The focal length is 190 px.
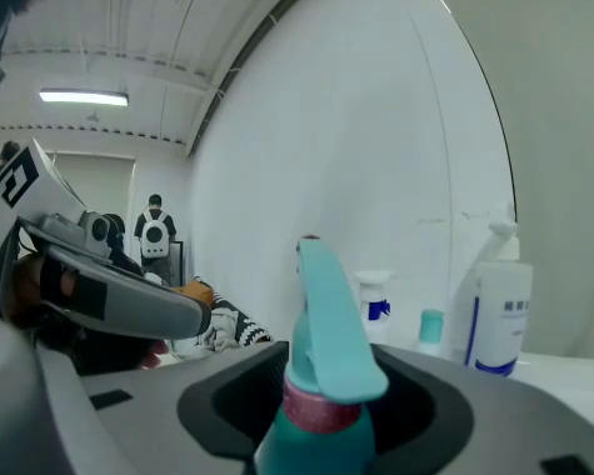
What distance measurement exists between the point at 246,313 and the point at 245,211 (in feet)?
1.580

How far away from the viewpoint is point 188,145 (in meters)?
3.154

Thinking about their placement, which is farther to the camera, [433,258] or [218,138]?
[218,138]

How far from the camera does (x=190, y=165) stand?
3533mm

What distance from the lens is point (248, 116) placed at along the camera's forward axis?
106.5 cm

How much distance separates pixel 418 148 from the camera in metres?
0.277

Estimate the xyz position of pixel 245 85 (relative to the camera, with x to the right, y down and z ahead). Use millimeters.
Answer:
(-426, -1185, 1264)

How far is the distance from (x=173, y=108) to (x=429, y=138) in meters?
3.434

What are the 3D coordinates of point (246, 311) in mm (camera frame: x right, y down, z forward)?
(-241, 346, 844)

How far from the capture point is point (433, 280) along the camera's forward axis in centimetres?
24.4

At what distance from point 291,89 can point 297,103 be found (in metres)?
0.118

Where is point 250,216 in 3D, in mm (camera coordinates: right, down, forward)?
(-209, -94, 851)

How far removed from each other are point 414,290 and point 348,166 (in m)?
0.299

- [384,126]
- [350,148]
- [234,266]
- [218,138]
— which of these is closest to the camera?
[384,126]

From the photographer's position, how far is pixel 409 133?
29.0 centimetres

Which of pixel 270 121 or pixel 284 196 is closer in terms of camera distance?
pixel 284 196

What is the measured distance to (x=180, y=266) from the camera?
3.169 m

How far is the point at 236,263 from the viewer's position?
3.181 ft

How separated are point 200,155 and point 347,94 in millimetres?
2801

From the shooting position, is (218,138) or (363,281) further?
(218,138)

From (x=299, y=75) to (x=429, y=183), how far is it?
709mm

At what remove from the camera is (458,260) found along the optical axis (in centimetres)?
21.7

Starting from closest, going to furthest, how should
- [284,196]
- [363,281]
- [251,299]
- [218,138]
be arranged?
[363,281], [284,196], [251,299], [218,138]
